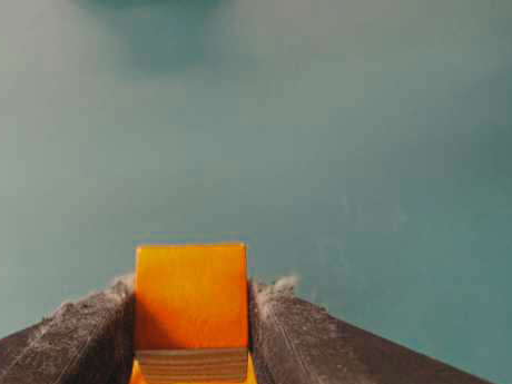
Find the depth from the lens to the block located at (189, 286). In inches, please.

~6.3 in

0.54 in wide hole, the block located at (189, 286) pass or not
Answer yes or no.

no

